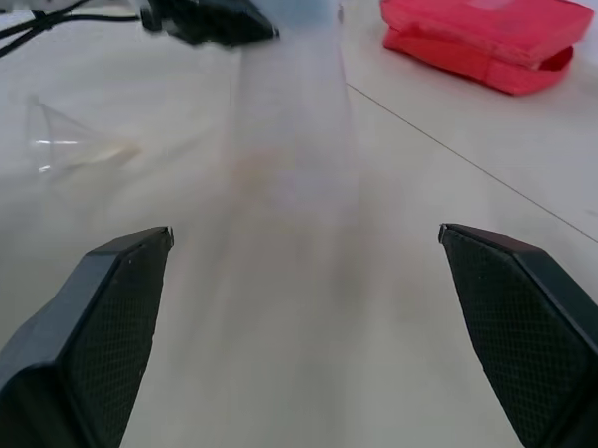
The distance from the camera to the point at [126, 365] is 70 millimeters.
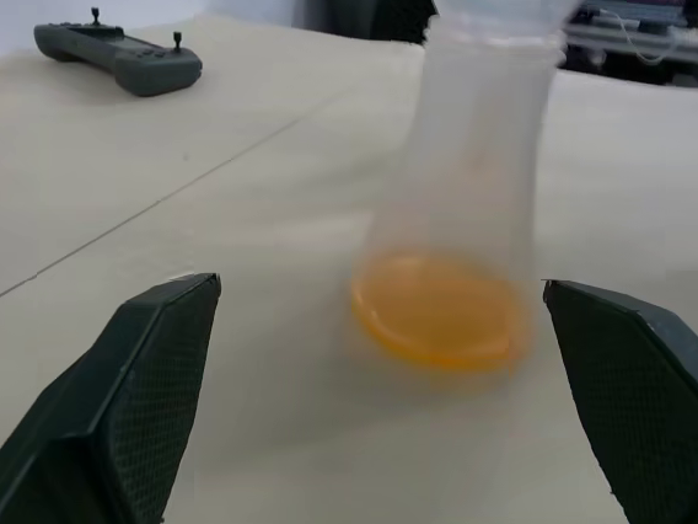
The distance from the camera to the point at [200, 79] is 525 millimeters.
